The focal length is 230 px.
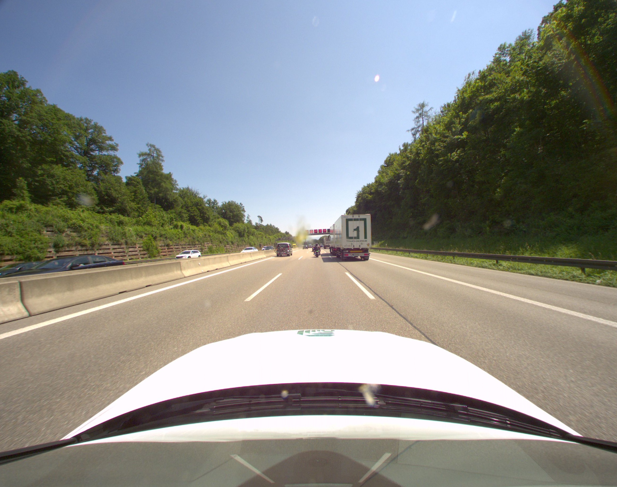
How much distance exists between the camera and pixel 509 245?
50.4 ft

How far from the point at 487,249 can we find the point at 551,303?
12.8 m

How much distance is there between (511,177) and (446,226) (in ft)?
25.5

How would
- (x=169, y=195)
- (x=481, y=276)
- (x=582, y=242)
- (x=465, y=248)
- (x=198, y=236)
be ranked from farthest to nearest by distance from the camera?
(x=169, y=195)
(x=198, y=236)
(x=465, y=248)
(x=582, y=242)
(x=481, y=276)

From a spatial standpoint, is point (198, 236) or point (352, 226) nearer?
point (352, 226)

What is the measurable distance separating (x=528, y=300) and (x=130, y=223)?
162 feet

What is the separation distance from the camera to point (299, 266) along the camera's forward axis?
1598 centimetres

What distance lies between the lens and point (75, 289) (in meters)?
6.34

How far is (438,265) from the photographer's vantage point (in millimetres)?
14996

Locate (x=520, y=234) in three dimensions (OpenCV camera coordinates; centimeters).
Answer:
(1477, -53, 1643)

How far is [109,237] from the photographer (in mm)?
33437

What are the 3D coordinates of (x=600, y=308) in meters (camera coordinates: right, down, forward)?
(6.22, 1.41, 4.99)

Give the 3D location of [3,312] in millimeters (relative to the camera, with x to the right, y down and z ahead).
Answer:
(-6450, 1458, 4819)

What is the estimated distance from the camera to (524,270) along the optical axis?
10.4 m

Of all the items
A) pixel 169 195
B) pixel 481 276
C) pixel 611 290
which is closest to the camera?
pixel 611 290

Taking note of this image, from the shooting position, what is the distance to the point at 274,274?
11.8m

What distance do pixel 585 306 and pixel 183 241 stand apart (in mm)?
58560

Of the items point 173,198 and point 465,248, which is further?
point 173,198

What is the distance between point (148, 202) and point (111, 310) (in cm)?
7605

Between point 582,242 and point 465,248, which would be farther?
point 465,248

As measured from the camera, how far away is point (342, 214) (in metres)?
19.4

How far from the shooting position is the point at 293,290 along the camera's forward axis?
25.6 feet

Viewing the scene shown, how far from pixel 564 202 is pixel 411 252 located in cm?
1189
